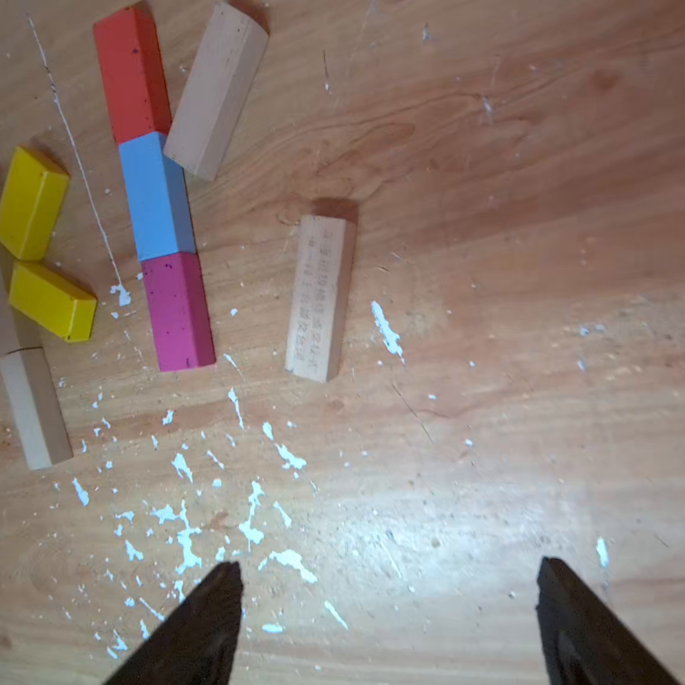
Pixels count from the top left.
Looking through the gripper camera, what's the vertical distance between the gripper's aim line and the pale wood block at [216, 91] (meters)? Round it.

up: 0.11

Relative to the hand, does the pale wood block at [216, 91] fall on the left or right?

left

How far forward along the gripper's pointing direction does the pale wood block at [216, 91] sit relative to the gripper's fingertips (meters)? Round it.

0.17

